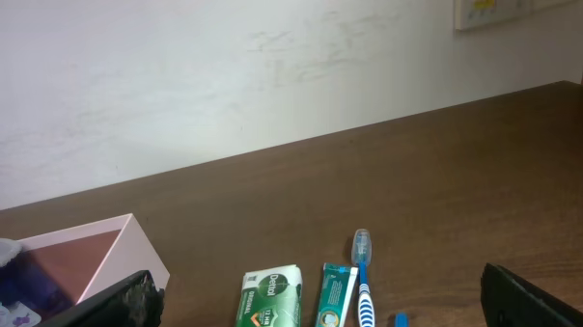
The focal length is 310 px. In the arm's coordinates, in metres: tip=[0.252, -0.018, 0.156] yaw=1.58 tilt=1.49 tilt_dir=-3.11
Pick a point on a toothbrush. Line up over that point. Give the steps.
Toothbrush: at (361, 249)
Going straight down, the gripper lands: below the picture
Offset right in the picture ≈ 0.024 m
Offset up in the picture ≈ 0.167 m
Picture right, in the arm's axes = (cos(yaw), sin(yaw)) = (cos(1.58), sin(1.58)) = (-0.009, 1.000)
Picture up, in the arm's axes = (-sin(yaw), cos(yaw)) = (-1.000, -0.009)
Move = offset right × picture right + offset up × picture up = 0.024 × (-0.009, 1.000) + 0.167 × (-1.000, -0.009) = (-0.167, 0.022) m
Goal = tip + move = (0.252, -0.018) + (-0.167, 0.022) = (0.085, 0.004) m
Distance to move = √((-0.167)² + 0.022²) = 0.168 m
Lined up to begin with (within 0.02 m)? 0.168 ≥ 0.02, so no
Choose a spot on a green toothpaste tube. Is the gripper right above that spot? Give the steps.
Green toothpaste tube: at (338, 283)
Going straight down, the gripper lands: below the picture
Offset right in the picture ≈ -0.003 m
Offset up in the picture ≈ 0.136 m
Picture right, in the arm's axes = (cos(yaw), sin(yaw)) = (cos(1.58), sin(1.58)) = (-0.009, 1.000)
Picture up, in the arm's axes = (-sin(yaw), cos(yaw)) = (-1.000, -0.009)
Move = offset right × picture right + offset up × picture up = -0.003 × (-0.009, 1.000) + 0.136 × (-1.000, -0.009) = (-0.136, -0.004) m
Goal = tip + move = (0.252, -0.018) + (-0.136, -0.004) = (0.116, -0.022) m
Distance to move = √((-0.136)² + (-0.004)²) = 0.136 m
Lined up (within 0.02 m)? 0.136 ≥ 0.02, so no
